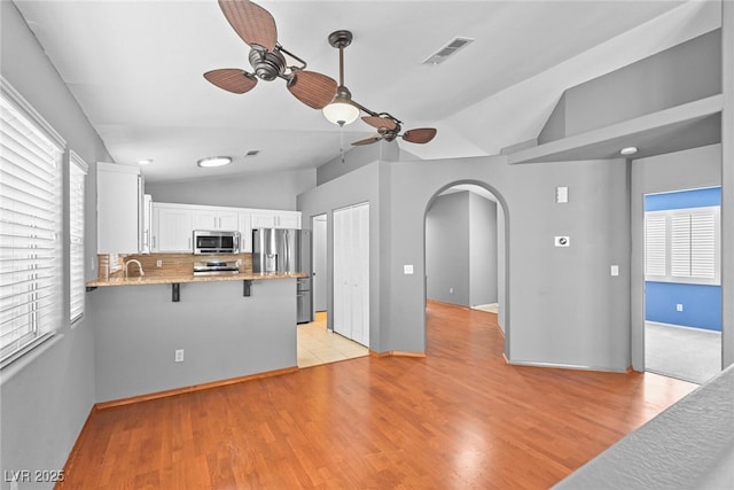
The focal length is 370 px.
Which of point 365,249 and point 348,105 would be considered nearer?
point 348,105

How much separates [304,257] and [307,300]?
2.58 ft

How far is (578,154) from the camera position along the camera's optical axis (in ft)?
12.7

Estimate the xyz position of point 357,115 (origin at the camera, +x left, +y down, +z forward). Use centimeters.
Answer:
(6, -86, 244)

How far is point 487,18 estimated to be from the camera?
2426mm

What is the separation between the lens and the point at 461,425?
2.89 metres

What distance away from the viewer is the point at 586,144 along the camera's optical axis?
11.6 ft

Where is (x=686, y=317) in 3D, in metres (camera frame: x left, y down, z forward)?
(-5.05, 1.14, 5.82)

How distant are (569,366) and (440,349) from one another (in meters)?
1.56

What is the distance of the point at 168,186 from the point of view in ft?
21.5

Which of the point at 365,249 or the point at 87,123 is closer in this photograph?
the point at 87,123

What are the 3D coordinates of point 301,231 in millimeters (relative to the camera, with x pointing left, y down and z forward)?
(1207, -252, 6727)

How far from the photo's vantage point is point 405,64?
2904 millimetres

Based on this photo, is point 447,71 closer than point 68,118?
No

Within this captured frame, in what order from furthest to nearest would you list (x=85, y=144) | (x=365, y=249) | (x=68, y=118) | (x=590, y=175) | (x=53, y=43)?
(x=365, y=249), (x=590, y=175), (x=85, y=144), (x=68, y=118), (x=53, y=43)

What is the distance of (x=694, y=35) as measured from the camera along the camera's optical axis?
9.84ft

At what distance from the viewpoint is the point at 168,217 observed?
241 inches

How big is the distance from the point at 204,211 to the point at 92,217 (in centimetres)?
339

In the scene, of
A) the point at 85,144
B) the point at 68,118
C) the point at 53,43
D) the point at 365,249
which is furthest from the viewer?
the point at 365,249

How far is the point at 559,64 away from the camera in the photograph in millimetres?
3363

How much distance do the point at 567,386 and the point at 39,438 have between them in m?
4.13

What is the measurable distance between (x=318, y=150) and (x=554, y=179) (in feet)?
10.9

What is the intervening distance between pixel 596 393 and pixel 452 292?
527 centimetres
